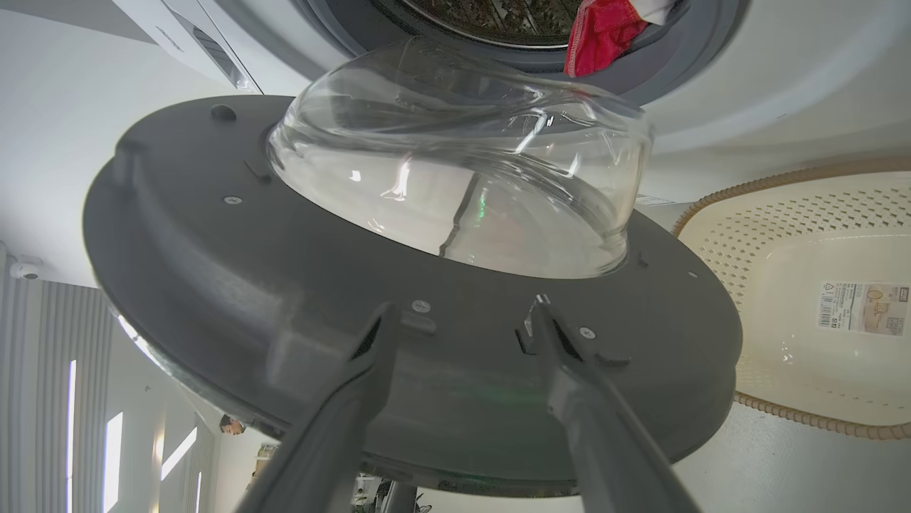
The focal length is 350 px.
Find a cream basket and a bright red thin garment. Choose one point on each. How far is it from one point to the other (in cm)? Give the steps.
Cream basket: at (798, 236), depth ≈ 44.6 cm
Bright red thin garment: at (608, 23), depth ≈ 33.6 cm
Gap in the image plane ≈ 35.8 cm
Depth gap = 44.6 − 33.6 = 11.0 cm
Distance = √(gap in the image plane² + depth gap²) = √(35.8² + 11.0²) = 37.5 cm
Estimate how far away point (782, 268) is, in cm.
46.7
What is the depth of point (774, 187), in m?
0.377
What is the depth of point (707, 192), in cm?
52.7
